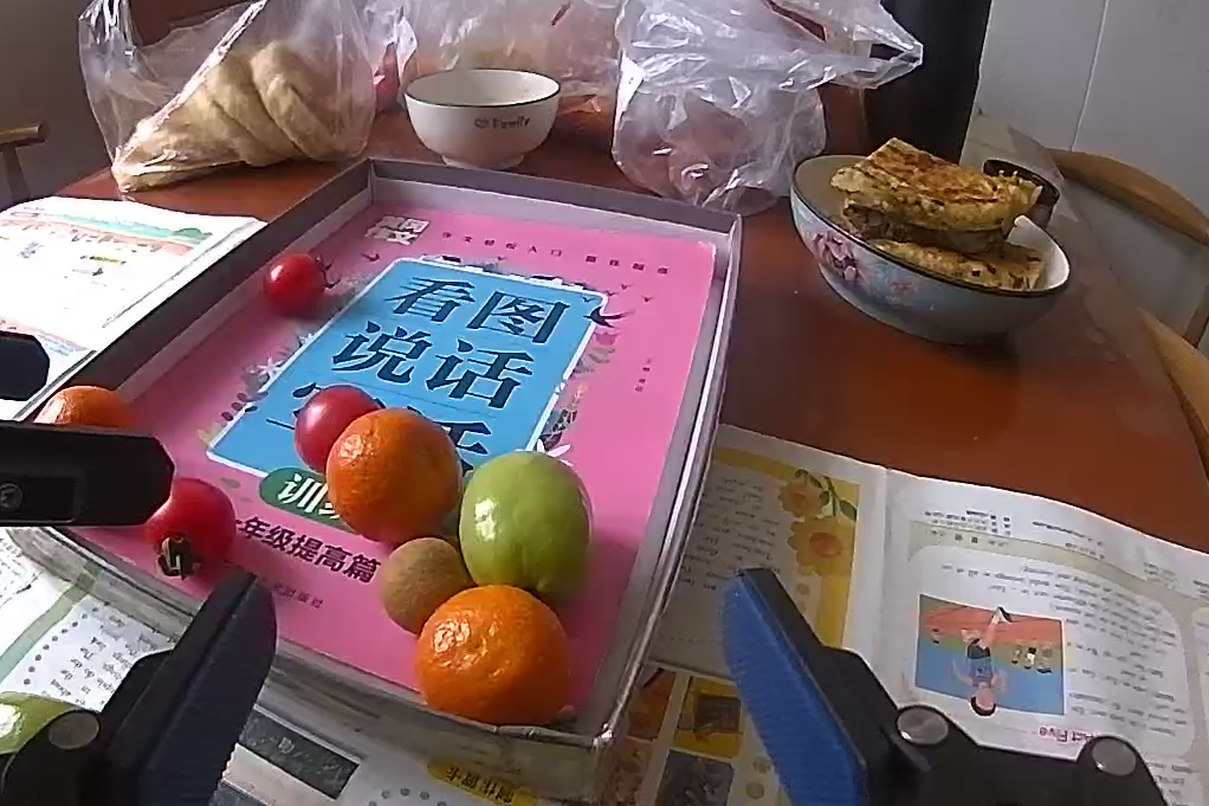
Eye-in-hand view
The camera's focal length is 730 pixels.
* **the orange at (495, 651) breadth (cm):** 3.6
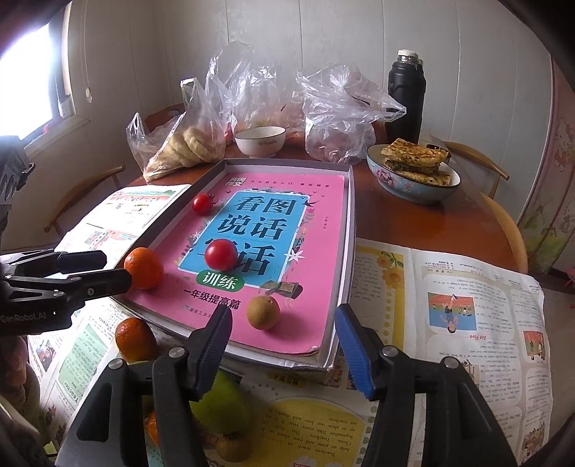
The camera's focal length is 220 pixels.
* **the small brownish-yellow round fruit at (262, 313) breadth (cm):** 2.4
